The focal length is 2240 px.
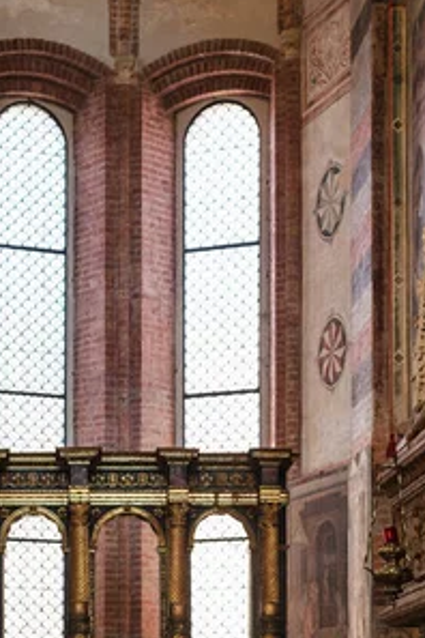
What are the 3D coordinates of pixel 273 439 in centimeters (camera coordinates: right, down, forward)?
(70, 138, 2574)

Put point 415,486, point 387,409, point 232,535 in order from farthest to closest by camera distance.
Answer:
point 232,535 → point 387,409 → point 415,486

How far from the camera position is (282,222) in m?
26.1

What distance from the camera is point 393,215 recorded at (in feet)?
68.4

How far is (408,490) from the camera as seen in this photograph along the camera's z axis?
15.3 meters

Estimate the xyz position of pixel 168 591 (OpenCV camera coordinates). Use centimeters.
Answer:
(-43, 269, 2210)

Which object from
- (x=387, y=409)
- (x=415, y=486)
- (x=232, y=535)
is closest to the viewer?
(x=415, y=486)

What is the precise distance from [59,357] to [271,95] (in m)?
4.06

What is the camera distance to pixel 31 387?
2692 cm

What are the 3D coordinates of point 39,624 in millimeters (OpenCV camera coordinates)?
(-1950, 3439, 25291)

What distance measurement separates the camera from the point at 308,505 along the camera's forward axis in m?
24.4

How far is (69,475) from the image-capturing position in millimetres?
22622

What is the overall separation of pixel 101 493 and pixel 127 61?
263 inches

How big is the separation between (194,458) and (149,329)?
14.8 feet

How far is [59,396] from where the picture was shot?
1064 inches

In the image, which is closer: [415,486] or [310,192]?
[415,486]

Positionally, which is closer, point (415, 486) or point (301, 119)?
point (415, 486)

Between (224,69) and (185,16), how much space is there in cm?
85

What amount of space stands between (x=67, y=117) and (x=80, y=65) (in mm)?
803

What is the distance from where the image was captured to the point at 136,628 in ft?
83.9

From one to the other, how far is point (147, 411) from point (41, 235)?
262 centimetres

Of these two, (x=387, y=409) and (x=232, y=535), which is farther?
(x=232, y=535)

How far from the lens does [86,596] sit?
73.1ft
